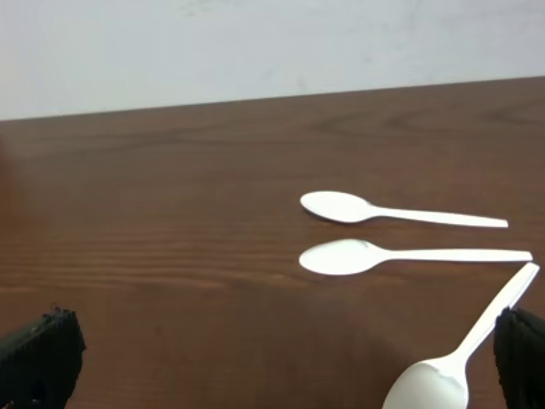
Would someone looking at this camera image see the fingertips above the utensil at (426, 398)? Yes.
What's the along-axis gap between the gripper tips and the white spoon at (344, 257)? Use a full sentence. The fingertips would come level with the white spoon at (344, 257) after a forward move of 20.9 centimeters.
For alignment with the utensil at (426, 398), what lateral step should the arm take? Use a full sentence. The sideways correction needed to align the end effector with the utensil at (426, 398) is 7.9 centimeters right.
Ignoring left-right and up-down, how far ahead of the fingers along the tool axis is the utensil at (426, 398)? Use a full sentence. The approach-axis offset between the TCP and the utensil at (426, 398) is 9.1 centimeters.
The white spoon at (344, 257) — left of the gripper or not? No
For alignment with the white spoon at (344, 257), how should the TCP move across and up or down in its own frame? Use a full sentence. To center the white spoon at (344, 257) on the tool axis, the gripper moves 4.8 centimeters right and 13.4 centimeters down.
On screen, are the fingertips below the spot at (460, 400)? No.
